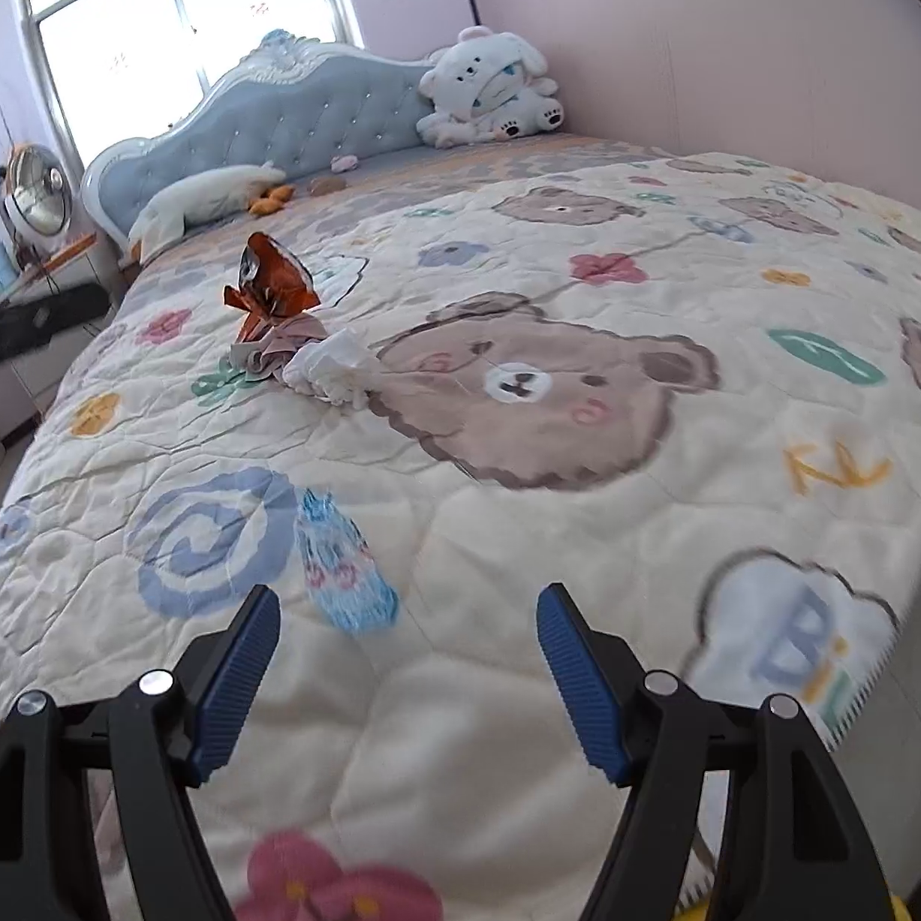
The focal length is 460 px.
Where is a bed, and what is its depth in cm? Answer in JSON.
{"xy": [783, 403], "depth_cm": 21.5}
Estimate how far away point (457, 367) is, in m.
0.30
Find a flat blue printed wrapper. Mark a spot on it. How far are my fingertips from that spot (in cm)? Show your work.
Where the fingertips would meet: pixel (414, 598), depth ~ 12.9 cm
Flat blue printed wrapper: pixel (344, 570), depth ~ 19.3 cm
Ahead = object depth - fingertip depth = 19.3 - 12.9 = 6.4 cm
Right of the fingertips ~ -2.9 cm
Down from the fingertips ~ 0.6 cm
Straight-line distance = sqrt(ahead**2 + right**2 + down**2) = sqrt(6.4**2 + (-2.9)**2 + 0.6**2) = 7.1 cm
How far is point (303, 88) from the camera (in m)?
1.44
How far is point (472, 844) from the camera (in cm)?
11.6
